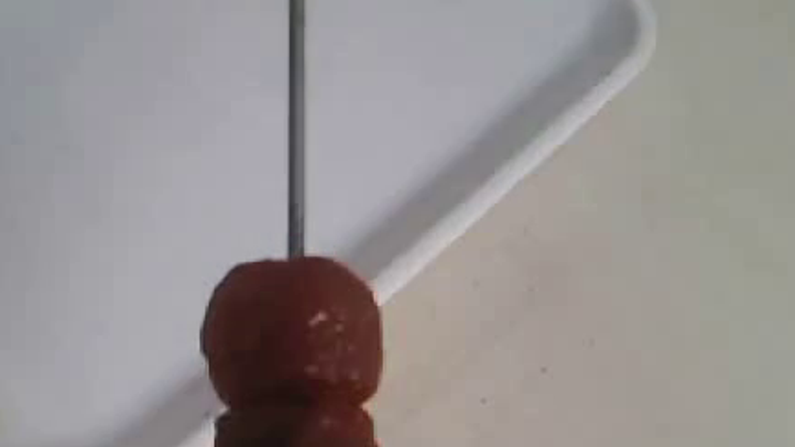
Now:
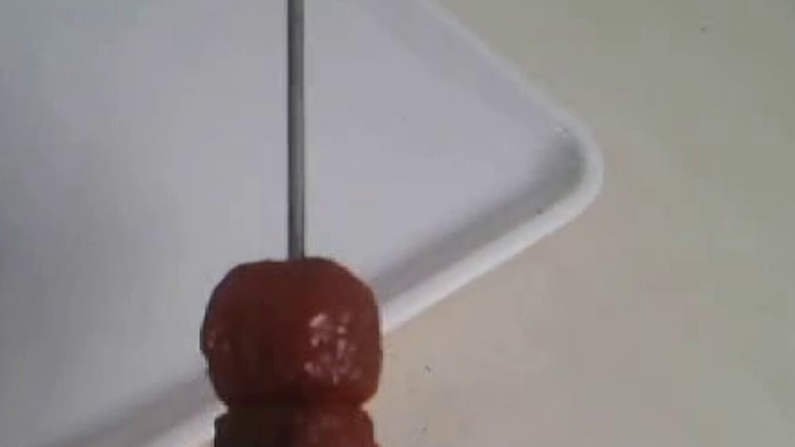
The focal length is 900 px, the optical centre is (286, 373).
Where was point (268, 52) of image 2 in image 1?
out of view
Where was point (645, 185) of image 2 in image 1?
[697, 37]
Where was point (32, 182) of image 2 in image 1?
[144, 84]
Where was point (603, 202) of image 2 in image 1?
[661, 57]
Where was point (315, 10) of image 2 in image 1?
out of view
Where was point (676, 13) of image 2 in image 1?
out of view
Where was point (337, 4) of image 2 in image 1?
out of view
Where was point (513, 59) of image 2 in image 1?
out of view
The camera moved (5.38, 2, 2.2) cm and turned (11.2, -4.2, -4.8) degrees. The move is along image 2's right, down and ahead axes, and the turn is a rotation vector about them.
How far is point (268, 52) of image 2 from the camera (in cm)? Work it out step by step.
Same point in image 1: out of view, so can't triangulate
Depth ≈ 29.4 cm
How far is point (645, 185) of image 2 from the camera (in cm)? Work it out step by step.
Same point in image 1: (697, 37)
Lens distortion: small
With the camera's turn undone = (697, 37) rotated by (-11.2, 4.2, 4.8) degrees = (777, 254)
Shift in x = 777 - 645 = 132 px
Pixels from centre = 777 - 286 = 491 px
Depth = (focal length * move right - pixels from centre * move ahead) / shift = (900 * 5.38 - 491 * 2.2) / 132 = (4842 - 1080.2) / 132 = 3761.8 / 132 = 28.5 cm
